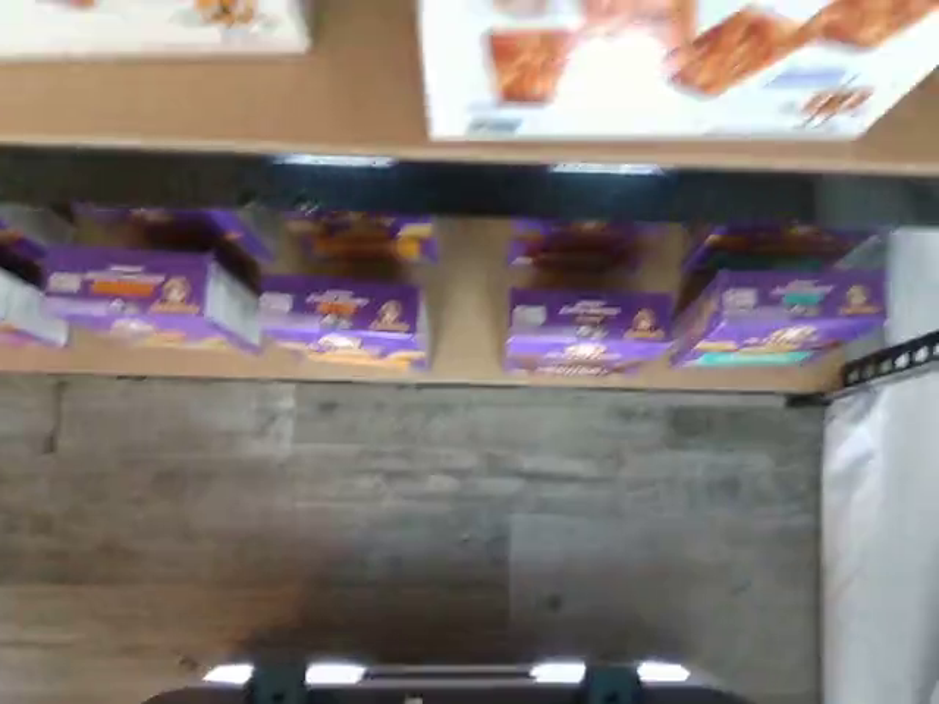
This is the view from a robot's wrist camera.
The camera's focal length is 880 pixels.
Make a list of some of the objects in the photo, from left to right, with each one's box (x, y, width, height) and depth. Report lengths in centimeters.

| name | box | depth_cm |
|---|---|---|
| purple snack box | [0, 204, 75, 57] | 87.6 |
| purple snack box | [45, 246, 216, 105] | 75.3 |
| purple snack box | [75, 204, 204, 59] | 87.5 |
| purple snack box | [261, 276, 166, 94] | 75.0 |
| purple snack box | [286, 211, 153, 52] | 87.1 |
| white food box | [420, 0, 519, 139] | 24.6 |
| purple snack box | [506, 289, 166, 86] | 74.6 |
| purple snack box | [508, 220, 130, 50] | 86.9 |
| purple snack box | [672, 271, 214, 96] | 74.8 |
| purple snack box | [682, 224, 195, 49] | 84.4 |

